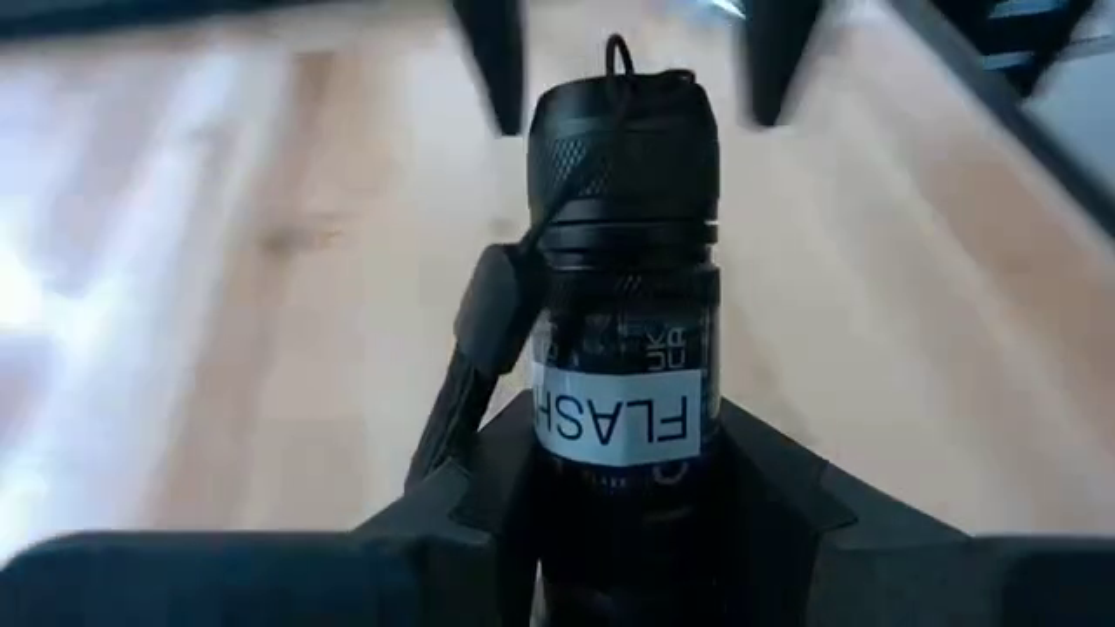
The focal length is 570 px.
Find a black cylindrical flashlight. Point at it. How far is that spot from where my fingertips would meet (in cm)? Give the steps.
Where the fingertips would meet: pixel (613, 416), depth ≈ 11.0 cm
Black cylindrical flashlight: pixel (624, 147), depth ≈ 7.4 cm
Ahead = object depth − fingertip depth = 7.4 − 11.0 = -3.6 cm
Right of the fingertips ≈ -0.2 cm
Down from the fingertips ≈ -4.1 cm
Straight-line distance = √(ahead² + right² + down²) = √((-3.6)² + (-0.2)² + (-4.1)²) = 5.5 cm
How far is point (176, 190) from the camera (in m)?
0.287
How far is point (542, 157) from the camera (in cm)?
7.9
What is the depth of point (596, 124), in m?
0.074
